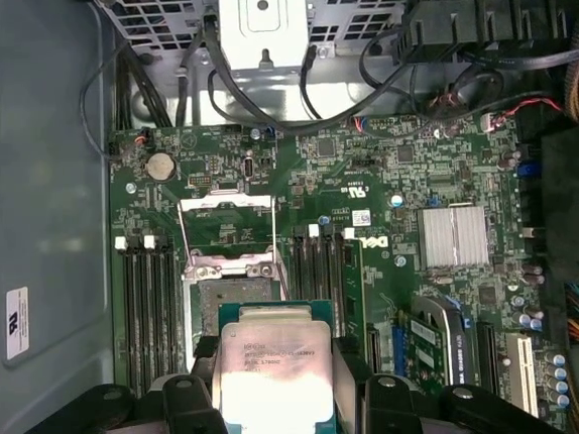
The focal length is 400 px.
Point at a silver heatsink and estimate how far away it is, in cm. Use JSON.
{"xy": [454, 231], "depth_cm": 28.1}
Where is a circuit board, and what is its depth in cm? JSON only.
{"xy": [342, 181], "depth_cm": 29.4}
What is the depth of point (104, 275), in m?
0.285
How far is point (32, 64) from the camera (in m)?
0.202
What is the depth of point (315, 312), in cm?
16.2
